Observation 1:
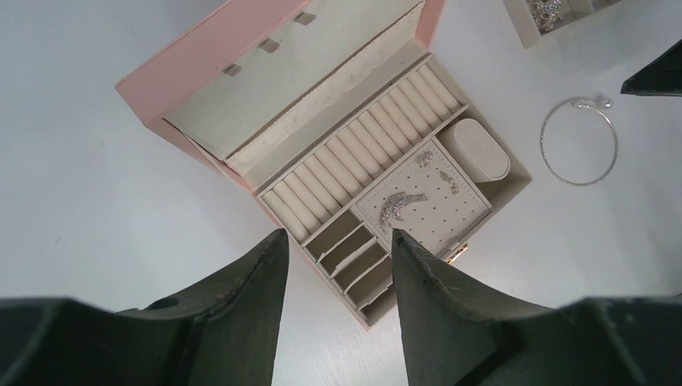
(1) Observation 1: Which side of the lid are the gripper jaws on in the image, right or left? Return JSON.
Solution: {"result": "left"}
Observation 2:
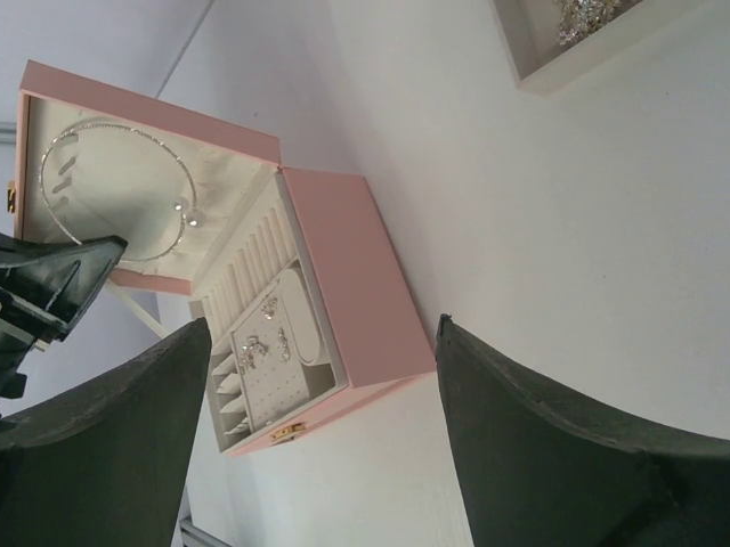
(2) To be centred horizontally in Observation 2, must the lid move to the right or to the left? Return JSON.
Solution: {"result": "right"}
